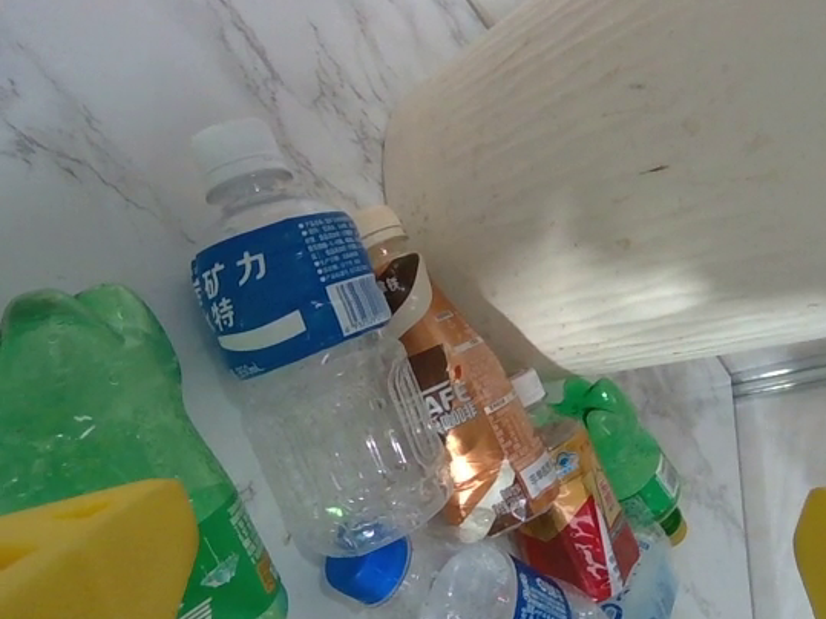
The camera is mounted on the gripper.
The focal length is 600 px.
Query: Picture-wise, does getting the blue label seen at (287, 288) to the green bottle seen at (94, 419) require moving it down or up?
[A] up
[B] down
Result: B
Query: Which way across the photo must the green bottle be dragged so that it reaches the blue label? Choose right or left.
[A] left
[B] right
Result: B
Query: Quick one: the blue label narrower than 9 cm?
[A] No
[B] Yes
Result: B
